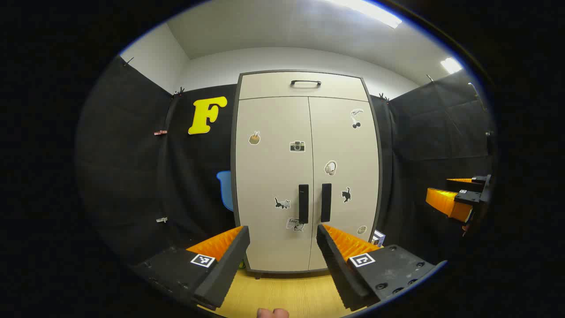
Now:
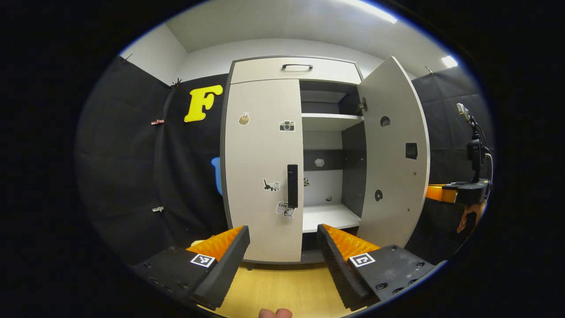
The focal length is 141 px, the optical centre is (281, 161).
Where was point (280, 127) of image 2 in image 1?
[291, 147]
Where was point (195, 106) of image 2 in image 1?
[199, 118]
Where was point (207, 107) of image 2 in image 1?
[212, 119]
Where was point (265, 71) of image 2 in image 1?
[274, 87]
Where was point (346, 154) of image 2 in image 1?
hidden
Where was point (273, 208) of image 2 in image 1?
[283, 224]
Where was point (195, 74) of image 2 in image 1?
[198, 84]
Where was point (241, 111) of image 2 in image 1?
[251, 129]
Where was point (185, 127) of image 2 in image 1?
[189, 140]
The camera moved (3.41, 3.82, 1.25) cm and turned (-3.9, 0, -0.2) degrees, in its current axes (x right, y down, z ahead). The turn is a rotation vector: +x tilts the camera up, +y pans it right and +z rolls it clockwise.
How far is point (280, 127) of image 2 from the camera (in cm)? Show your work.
Match in image 1: (291, 147)
Lens distortion: too large to triangulate
Estimated depth ≈ 42.4 cm
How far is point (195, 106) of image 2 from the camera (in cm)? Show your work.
Match in image 1: (199, 118)
Lens distortion: too large to triangulate
Estimated depth ≈ 80.7 cm
